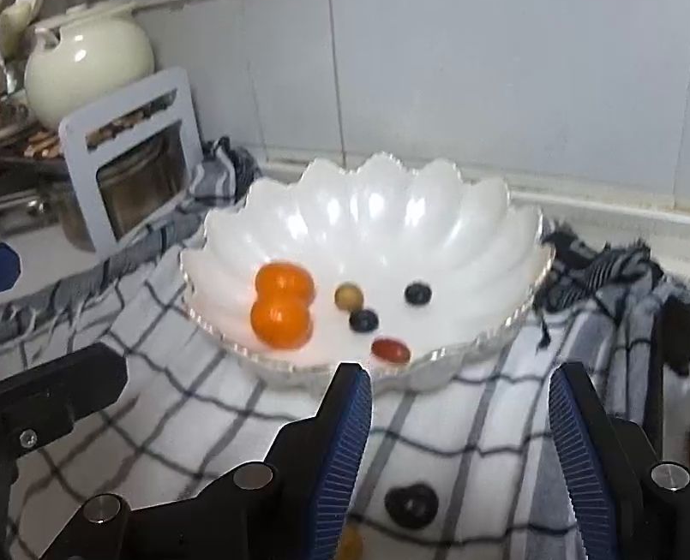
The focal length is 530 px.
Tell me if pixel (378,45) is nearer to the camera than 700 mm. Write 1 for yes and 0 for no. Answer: 1
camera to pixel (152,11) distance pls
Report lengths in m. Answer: 0.555 m.
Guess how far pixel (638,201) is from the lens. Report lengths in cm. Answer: 42.9 cm.
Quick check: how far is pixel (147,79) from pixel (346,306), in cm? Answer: 32.9 cm.
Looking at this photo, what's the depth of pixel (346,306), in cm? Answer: 40.9 cm.
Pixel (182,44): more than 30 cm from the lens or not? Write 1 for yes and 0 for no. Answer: 1
